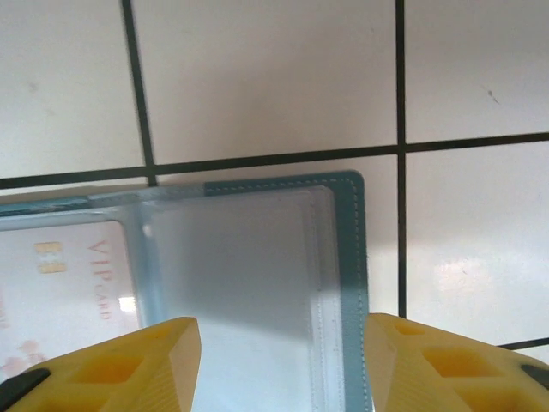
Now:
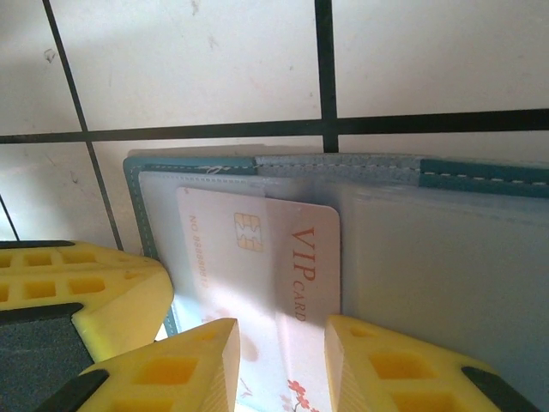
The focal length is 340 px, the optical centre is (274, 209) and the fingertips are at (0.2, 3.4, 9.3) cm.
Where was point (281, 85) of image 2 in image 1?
[111, 143]
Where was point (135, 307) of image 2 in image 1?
out of view
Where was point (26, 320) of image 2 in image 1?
out of view
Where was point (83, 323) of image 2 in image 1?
out of view
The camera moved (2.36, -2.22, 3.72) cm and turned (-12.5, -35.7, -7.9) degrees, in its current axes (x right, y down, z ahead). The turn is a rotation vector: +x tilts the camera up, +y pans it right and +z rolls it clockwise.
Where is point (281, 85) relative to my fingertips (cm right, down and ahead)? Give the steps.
In image 1: (111, 143)
Lens distortion: small
With the camera's turn undone = (111, 143) rotated by (12.5, 35.7, 7.9) degrees = (347, 61)
Shift in x = 347 − 281 = 66 px
Pixels from centre = 347 − 274 = 73 px
Depth = (focal length × move right − pixels from centre × move ahead) / shift = (340 × 2.36 − 73 × 3.72) / 66 = (802.4 − 271.56) / 66 = 530.84 / 66 = 8.0 cm
Right of the camera = (x − centre x) × depth / focal length = (281 − 274) × 8.0 / 340 = 0.2 cm
Down from the camera = (y − centre y) × depth / focal length = (85 − 209) × 8.0 / 340 = -2.9 cm
From the fingertips = (right, down, depth) − fingertips = (0.2, -2.9, 8.0) − (0.2, 3.4, 9.3) = (0.0, -6.3, -1.3) cm
Is that point where the fingertips would close? no
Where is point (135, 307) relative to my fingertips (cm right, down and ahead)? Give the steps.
In image 1: out of view, so can't triangulate
Depth by eye ≈ 10.7 cm
Right of the camera = (x − centre x) × depth / focal length = (135 − 274) × 10.7 / 340 = -4.4 cm
Down from the camera = (y − centre y) × depth / focal length = (307 − 209) × 10.7 / 340 = 3.1 cm
From the fingertips = (right, down, depth) − fingertips = (-4.4, 3.1, 10.7) − (0.2, 3.4, 9.3) = (-4.6, -0.3, 1.4) cm
Is that point where the fingertips would close? maybe
